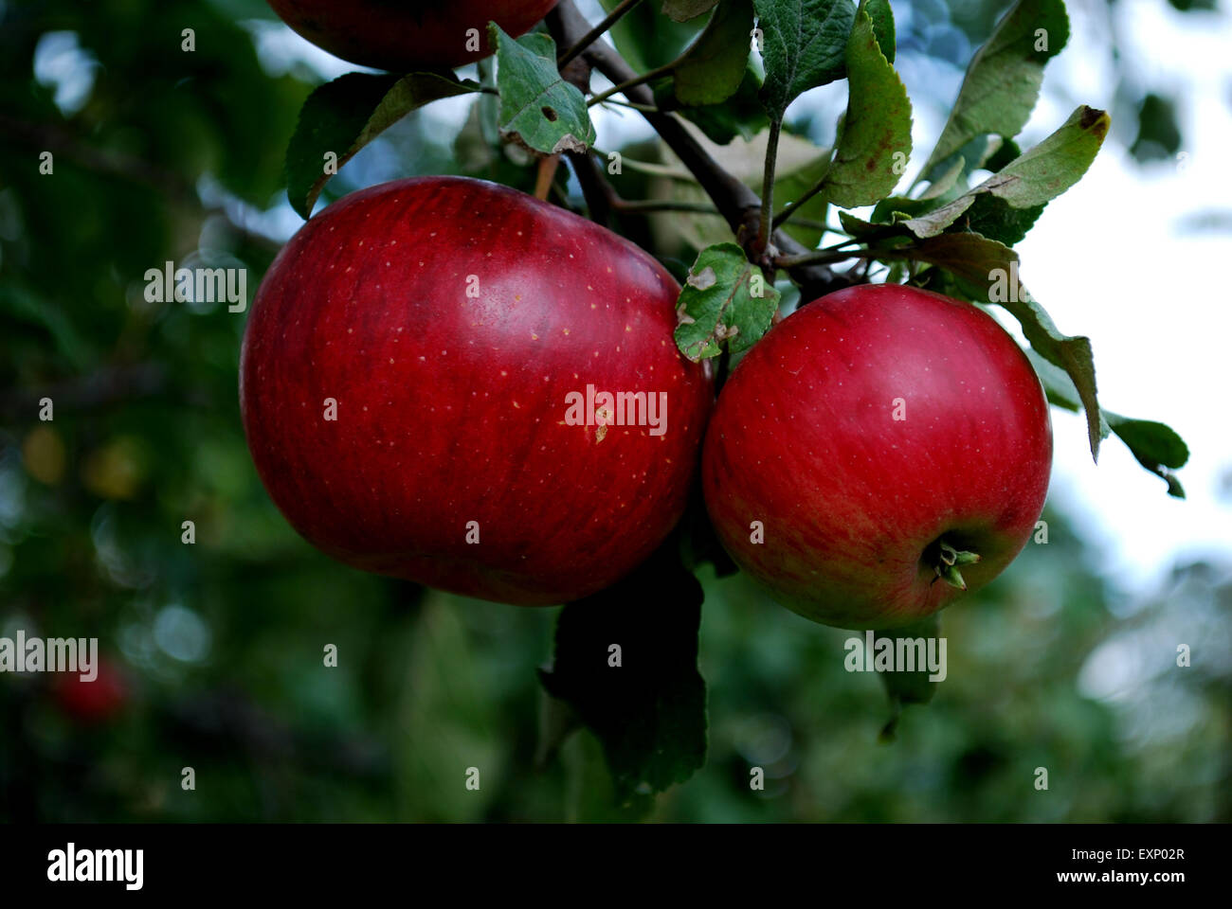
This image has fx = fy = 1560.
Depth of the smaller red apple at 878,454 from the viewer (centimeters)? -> Around 31 centimeters.
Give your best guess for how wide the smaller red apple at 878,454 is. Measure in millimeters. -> Around 72 millimeters.
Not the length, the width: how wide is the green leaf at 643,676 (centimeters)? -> Around 4 centimeters.
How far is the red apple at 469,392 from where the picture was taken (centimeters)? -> Around 32 centimeters.
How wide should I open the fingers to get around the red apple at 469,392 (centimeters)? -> Around 8 centimeters.
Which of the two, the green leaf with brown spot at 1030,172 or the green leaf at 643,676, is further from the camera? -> The green leaf.
